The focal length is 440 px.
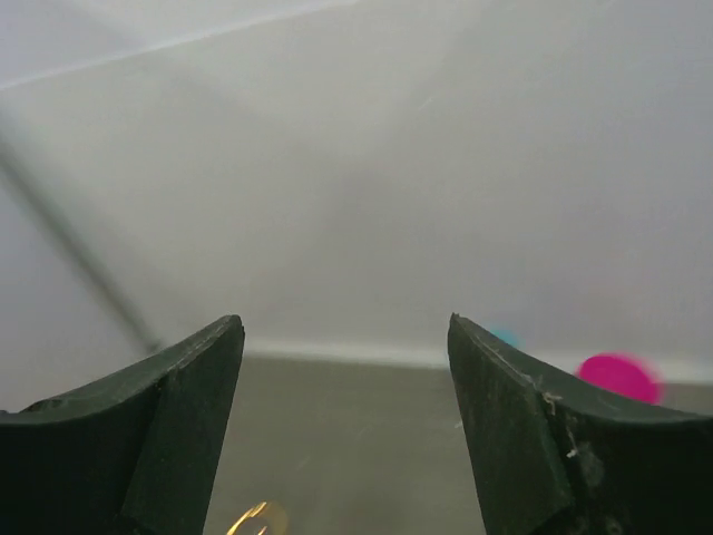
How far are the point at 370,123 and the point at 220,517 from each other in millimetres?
605

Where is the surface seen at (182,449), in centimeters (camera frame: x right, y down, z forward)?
(-3.8, 4.0, 9.7)

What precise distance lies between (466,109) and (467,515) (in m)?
0.509

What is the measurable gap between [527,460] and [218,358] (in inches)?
3.25

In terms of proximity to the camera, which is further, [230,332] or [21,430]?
[230,332]

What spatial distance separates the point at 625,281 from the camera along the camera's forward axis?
59.1 cm

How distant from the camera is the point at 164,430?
88 mm

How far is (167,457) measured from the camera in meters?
0.090

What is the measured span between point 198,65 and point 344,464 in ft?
1.961

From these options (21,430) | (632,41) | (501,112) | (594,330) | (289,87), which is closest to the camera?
(21,430)

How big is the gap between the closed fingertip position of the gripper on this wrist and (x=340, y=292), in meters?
0.630

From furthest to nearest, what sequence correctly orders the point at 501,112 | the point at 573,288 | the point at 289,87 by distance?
the point at 573,288, the point at 289,87, the point at 501,112

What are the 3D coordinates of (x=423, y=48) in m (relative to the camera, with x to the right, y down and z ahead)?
(0.079, -0.241, 0.468)

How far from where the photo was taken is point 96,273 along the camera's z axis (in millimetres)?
925

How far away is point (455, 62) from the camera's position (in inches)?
18.46

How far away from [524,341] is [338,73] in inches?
20.05

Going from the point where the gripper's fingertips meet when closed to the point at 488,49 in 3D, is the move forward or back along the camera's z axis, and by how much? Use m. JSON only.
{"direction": "forward", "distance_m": 0.302}

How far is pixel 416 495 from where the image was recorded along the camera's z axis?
60.3cm

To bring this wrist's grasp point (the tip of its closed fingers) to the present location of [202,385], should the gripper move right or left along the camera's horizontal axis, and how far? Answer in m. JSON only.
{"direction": "left", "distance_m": 0.035}

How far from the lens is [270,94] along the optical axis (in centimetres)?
55.8

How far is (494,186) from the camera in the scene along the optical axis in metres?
0.555

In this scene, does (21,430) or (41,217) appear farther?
(41,217)

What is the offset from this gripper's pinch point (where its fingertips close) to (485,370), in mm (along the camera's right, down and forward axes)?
(36, 7, -40)

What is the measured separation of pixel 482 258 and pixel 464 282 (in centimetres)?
5.9

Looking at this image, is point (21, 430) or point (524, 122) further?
point (524, 122)

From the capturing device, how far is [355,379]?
2.551 feet

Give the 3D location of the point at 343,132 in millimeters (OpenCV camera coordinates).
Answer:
(-9, -182, 566)
